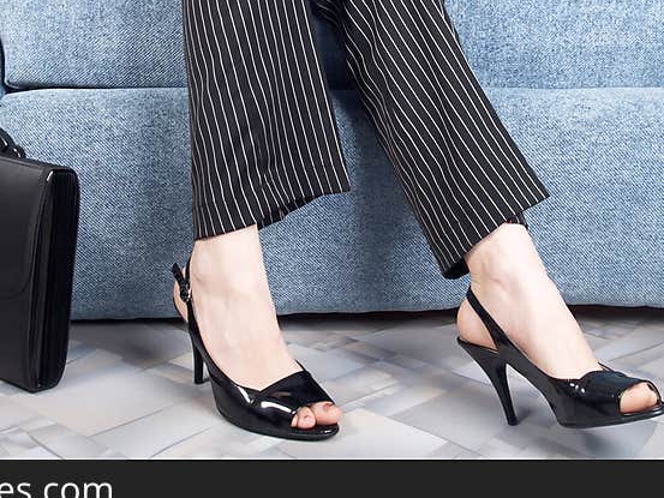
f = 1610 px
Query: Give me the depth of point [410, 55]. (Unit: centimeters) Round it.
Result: 158 cm
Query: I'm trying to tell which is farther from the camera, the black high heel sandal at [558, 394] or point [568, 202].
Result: point [568, 202]
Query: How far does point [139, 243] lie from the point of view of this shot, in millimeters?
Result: 1752 mm
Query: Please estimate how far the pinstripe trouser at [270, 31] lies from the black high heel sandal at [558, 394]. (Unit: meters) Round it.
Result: 0.43 m
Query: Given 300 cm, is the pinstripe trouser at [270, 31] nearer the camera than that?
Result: yep
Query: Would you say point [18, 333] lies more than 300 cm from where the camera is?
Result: nope
